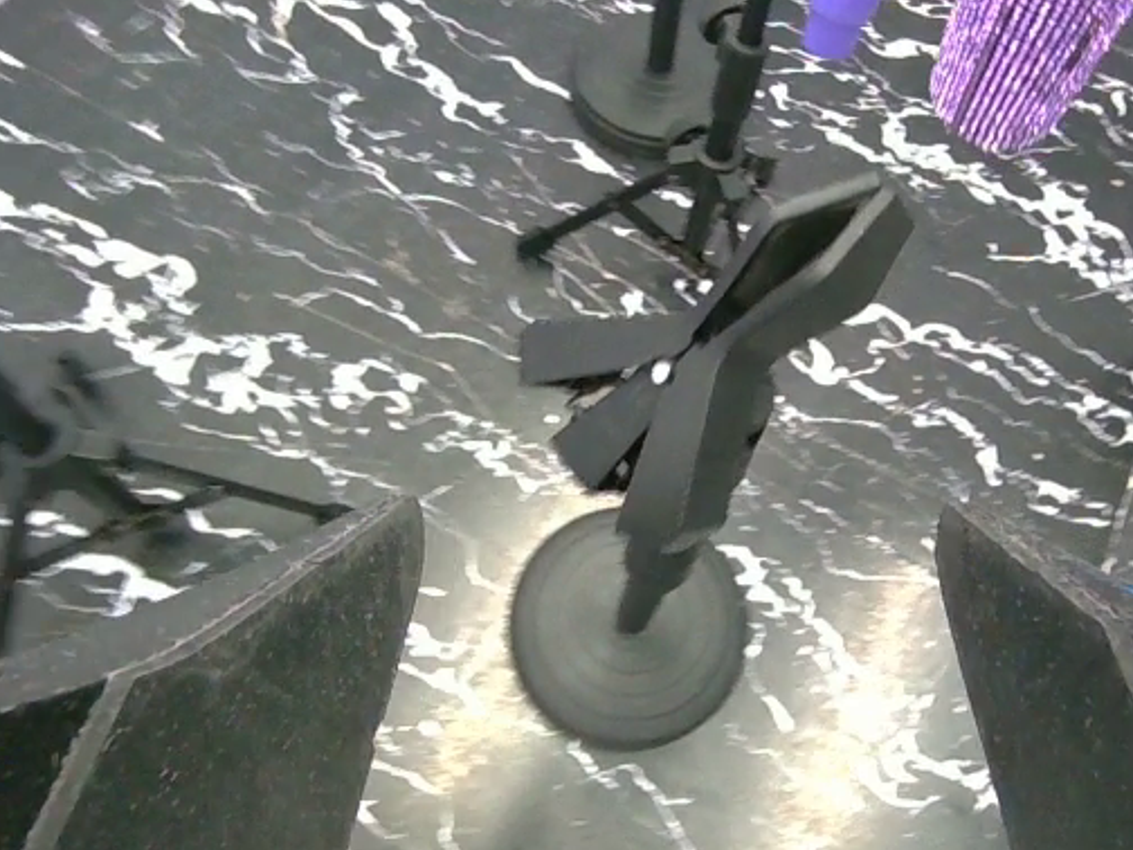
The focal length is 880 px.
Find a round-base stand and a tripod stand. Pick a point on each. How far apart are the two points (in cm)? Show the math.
Round-base stand: at (619, 691), depth ≈ 39.3 cm
Tripod stand: at (48, 450), depth ≈ 30.7 cm
Gap in the image plane ≈ 22.4 cm
Depth gap = 39.3 - 30.7 = 8.6 cm
Total distance = √(gap in the image plane² + depth gap²) = √(22.4² + 8.6²) = 24.0 cm
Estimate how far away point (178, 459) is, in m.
0.409
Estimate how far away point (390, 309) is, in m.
0.459
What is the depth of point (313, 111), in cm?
50.6
